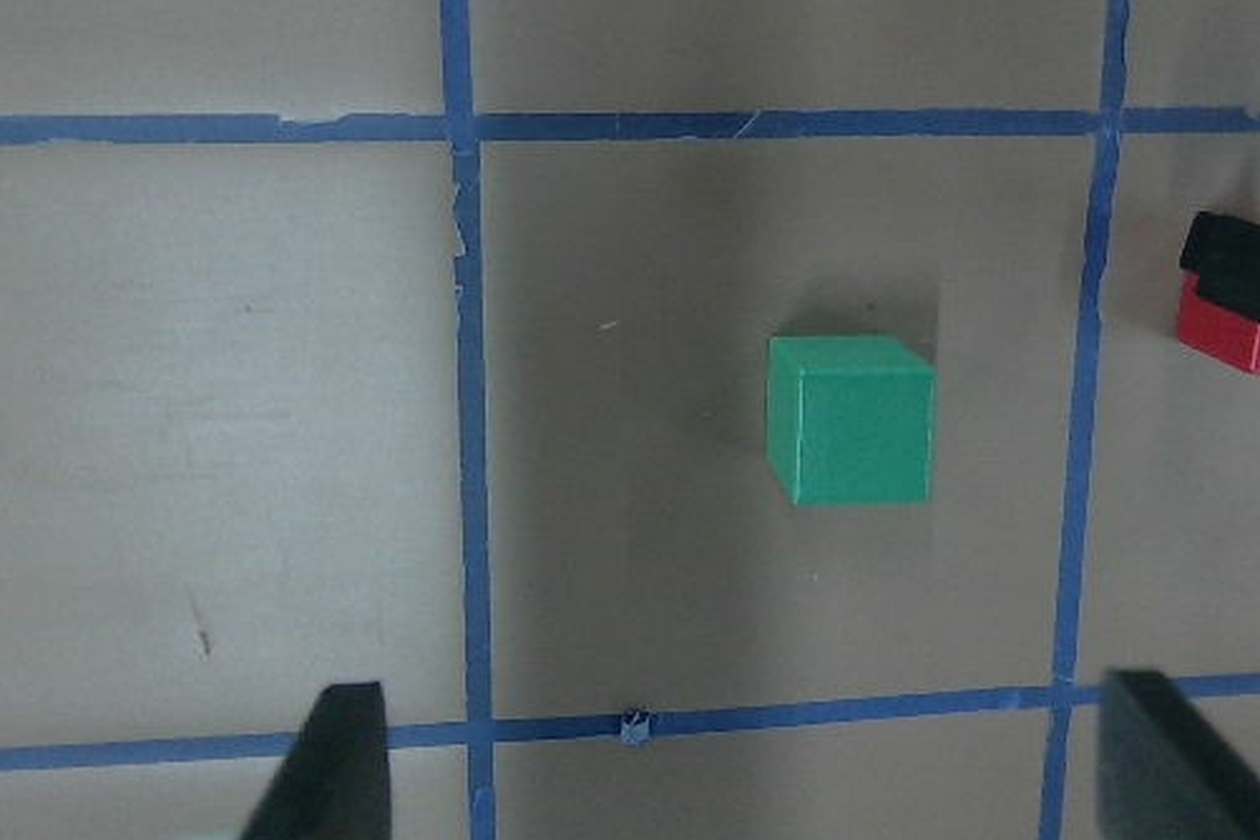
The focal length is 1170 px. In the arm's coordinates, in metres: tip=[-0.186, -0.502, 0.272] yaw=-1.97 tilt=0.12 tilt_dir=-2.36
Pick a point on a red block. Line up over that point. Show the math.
Red block: pixel (1253, 348)
Going straight down, the gripper lands at: (600, 322)
Error right in the picture ≈ 0.228 m
Error up in the picture ≈ -0.010 m
Picture right, in the arm's axes = (cos(yaw), sin(yaw)) = (cos(-1.97), sin(-1.97)) = (-0.389, -0.921)
Picture up, in the arm's axes = (-sin(yaw), cos(yaw)) = (0.921, -0.389)
Move = error right × picture right + error up × picture up = 0.228 × (-0.389, -0.921) + (-0.010) × (0.921, -0.389) = (-0.098, -0.206) m
New position = tip + move = (-0.186, -0.502) + (-0.098, -0.206) = (-0.284, -0.708) m
Distance to move = √((-0.098)² + (-0.206)²) = 0.228 m
Lined up before the move (within 0.02 m)? 0.228 ≥ 0.02, so no
